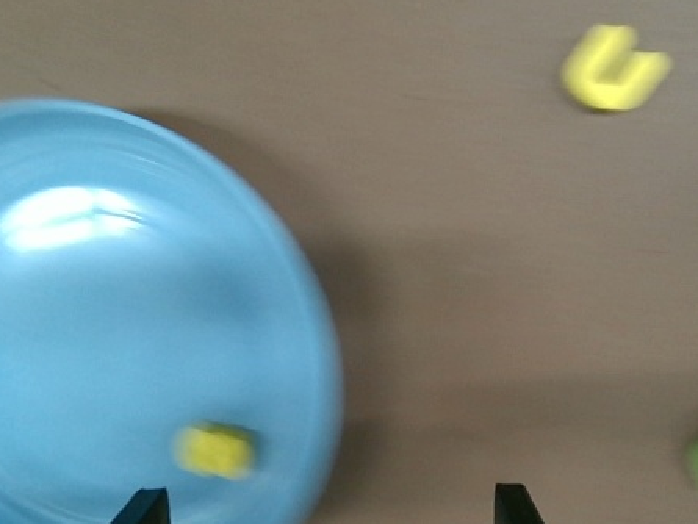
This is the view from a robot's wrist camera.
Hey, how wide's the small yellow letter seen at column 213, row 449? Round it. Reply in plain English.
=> Probably around 2 centimetres.
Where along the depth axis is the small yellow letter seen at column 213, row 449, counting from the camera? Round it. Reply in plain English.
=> I'd estimate 24 centimetres.
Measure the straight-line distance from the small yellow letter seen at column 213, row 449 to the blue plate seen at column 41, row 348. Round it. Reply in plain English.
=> Straight line: 8 centimetres.
